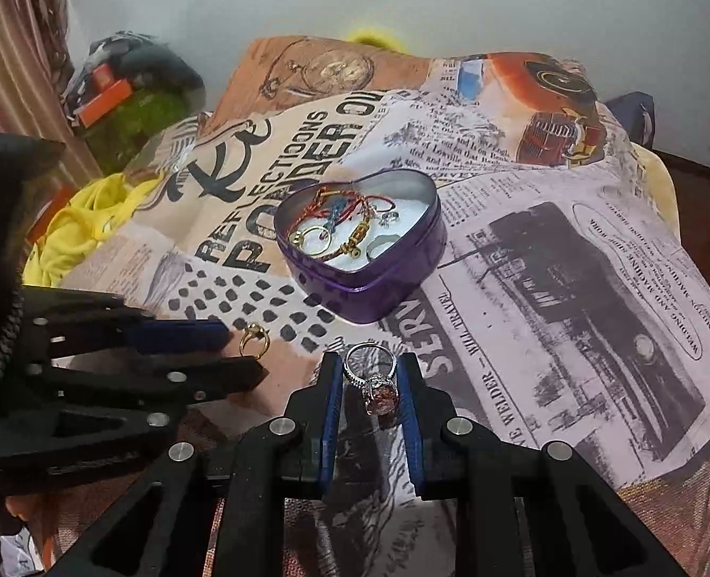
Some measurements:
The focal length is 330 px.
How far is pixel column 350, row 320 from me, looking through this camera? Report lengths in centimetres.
17.0
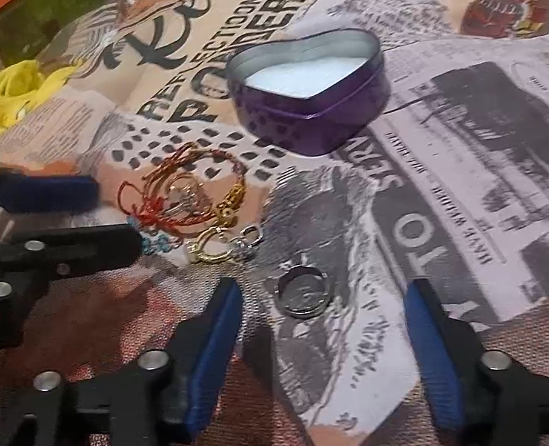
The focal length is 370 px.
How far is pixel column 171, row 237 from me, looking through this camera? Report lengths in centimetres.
18.4
